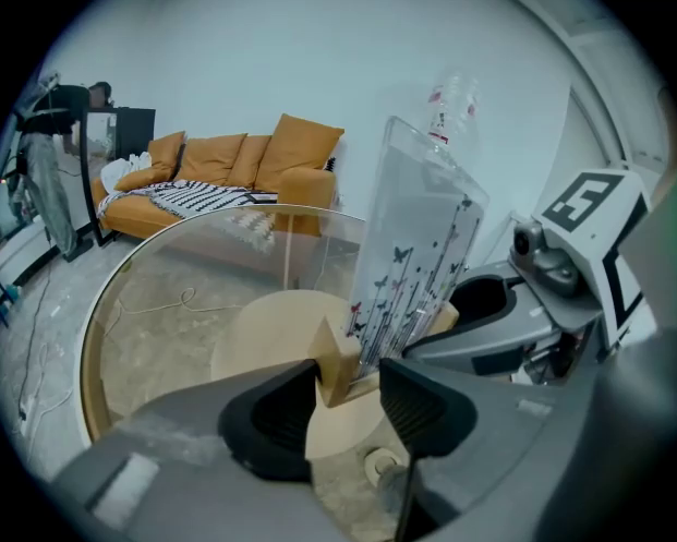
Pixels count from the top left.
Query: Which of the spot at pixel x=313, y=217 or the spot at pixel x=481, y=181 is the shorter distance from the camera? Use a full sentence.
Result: Of the spot at pixel x=313, y=217 and the spot at pixel x=481, y=181, the camera is closer to the spot at pixel x=313, y=217.
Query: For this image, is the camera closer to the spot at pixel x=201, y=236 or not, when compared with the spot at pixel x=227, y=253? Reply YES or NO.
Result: YES.
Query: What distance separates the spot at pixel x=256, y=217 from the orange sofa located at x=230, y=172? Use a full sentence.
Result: As the crow flies, the spot at pixel x=256, y=217 to the orange sofa located at x=230, y=172 is 0.647 m.
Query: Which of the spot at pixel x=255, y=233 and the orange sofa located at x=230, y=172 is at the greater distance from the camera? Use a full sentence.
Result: Of the spot at pixel x=255, y=233 and the orange sofa located at x=230, y=172, the more remote from the camera is the orange sofa located at x=230, y=172.
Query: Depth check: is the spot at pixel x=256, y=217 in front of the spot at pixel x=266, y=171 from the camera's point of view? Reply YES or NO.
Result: YES.
